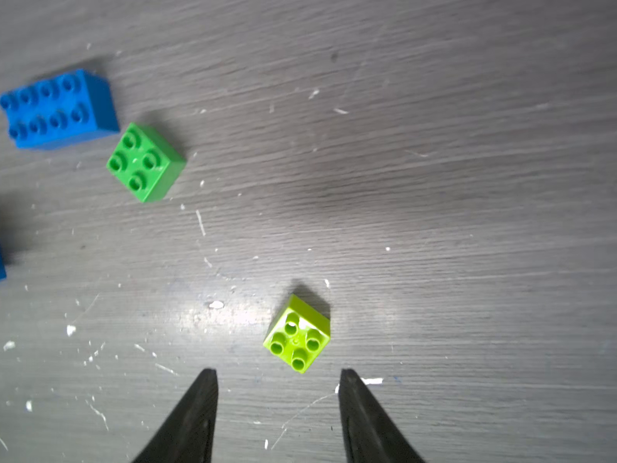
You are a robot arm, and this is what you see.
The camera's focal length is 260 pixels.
Prompt: left or right for the lime green brick at (x=144, y=163)
Response: left

Prompt: How far must I translate sideways so my jaws align with the small blue brick at (x=59, y=111)? I need it in cm. No need to be exact. Just the number. Count left as positive.
Response: +14

Prompt: how far forward along the gripper's pointing direction is the lime green brick at (x=144, y=163) relative to the finger tips
I need it in cm. No need to be exact. Just the number.
Response: 9

Prompt: How far must I push the gripper forward so the fingertips line up with the small blue brick at (x=59, y=111)? I need it in cm. No need to be exact. Just the number.
Response: 11

